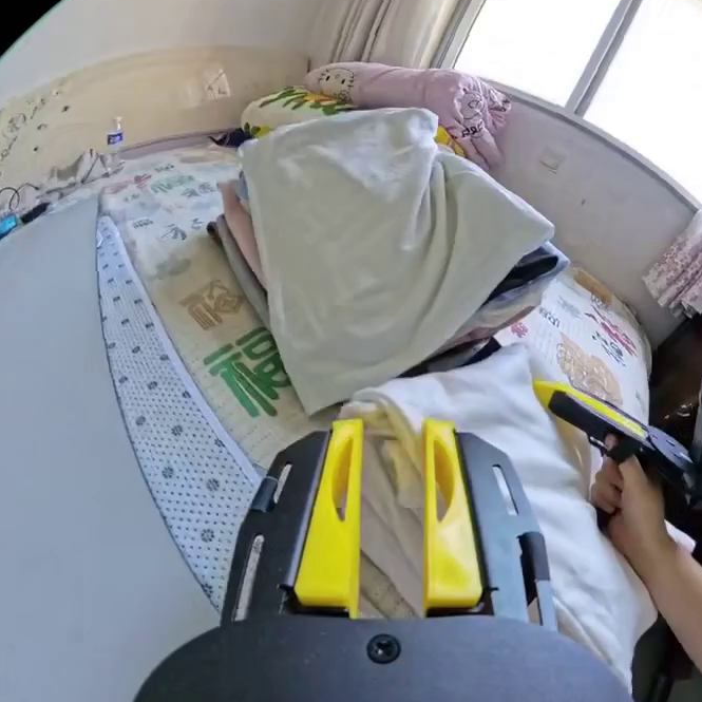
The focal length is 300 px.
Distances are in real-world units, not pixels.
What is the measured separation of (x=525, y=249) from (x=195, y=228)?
55.1 cm

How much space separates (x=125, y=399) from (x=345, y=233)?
0.26 m

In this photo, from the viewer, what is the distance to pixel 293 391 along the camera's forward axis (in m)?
0.29

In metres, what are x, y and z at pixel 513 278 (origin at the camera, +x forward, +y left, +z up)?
(0.281, -0.166, 0.083)

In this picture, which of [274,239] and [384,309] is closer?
[384,309]

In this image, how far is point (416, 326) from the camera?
0.26 meters

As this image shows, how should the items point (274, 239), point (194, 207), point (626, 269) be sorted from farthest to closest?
1. point (626, 269)
2. point (194, 207)
3. point (274, 239)

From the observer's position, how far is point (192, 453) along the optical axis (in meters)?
0.22

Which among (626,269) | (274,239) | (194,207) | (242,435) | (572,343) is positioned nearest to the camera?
(242,435)

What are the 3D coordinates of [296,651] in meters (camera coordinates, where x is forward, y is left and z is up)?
(0.036, 0.013, -0.054)

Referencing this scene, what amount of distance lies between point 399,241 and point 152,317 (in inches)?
11.83

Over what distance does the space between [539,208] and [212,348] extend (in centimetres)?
132.5

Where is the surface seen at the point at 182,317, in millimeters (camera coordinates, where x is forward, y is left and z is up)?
(339, 206, 49)

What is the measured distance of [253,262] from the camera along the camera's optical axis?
1.125 feet

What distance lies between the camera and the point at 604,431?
17.2 cm

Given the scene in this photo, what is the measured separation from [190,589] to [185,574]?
0.037ft

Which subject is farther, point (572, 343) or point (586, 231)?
point (586, 231)

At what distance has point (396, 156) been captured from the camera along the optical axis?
0.33m

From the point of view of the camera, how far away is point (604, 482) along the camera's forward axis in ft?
0.56

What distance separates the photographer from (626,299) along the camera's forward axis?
0.89m

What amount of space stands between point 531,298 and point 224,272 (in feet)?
1.34

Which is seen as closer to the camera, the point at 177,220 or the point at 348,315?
the point at 348,315

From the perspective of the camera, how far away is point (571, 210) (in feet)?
3.12
